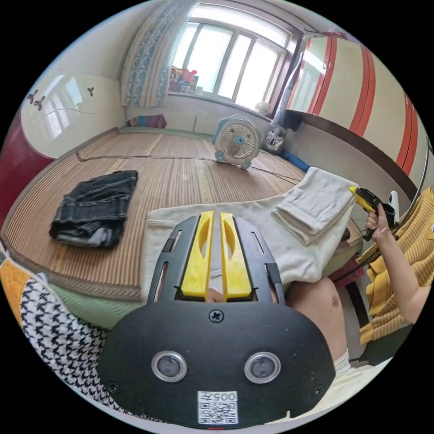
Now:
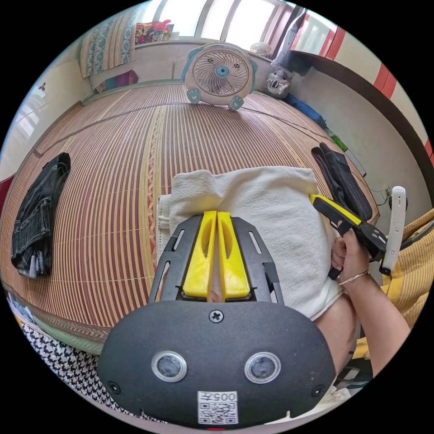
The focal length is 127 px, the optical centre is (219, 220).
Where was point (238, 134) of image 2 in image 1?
[249, 187]
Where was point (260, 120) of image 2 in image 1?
[261, 176]
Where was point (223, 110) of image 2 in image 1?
[237, 168]
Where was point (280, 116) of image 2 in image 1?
[276, 171]
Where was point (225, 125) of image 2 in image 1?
[241, 180]
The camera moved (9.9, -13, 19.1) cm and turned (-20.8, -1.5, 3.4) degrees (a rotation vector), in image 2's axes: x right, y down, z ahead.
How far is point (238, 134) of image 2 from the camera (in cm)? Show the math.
Same point in image 1: (249, 187)
Lens distortion: too large to triangulate
Depth: about 36.1 cm
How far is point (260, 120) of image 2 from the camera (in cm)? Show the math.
Same point in image 1: (261, 176)
Lens distortion: too large to triangulate
Depth: about 47.2 cm
